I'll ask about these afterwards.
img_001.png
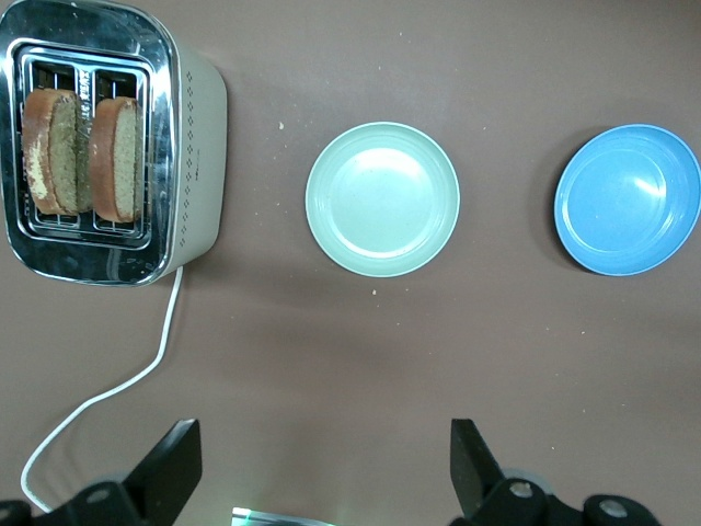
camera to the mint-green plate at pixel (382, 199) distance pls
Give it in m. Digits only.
0.562
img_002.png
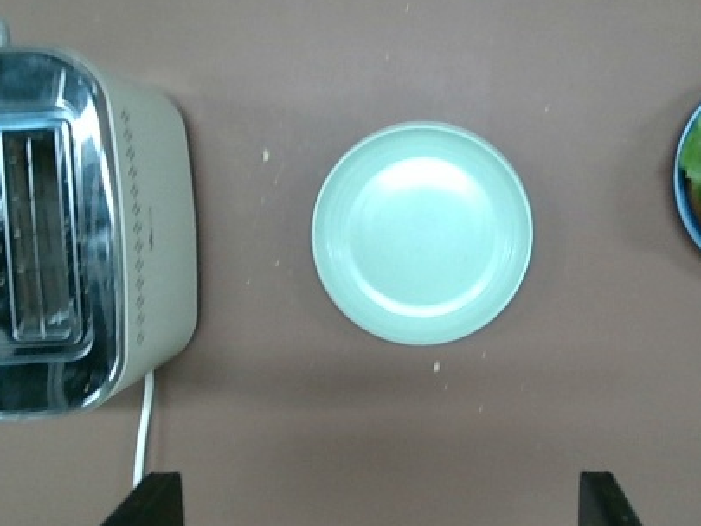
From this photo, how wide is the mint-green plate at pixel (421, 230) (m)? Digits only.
0.198
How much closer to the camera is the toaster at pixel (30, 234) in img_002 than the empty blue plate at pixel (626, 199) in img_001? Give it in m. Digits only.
0.107
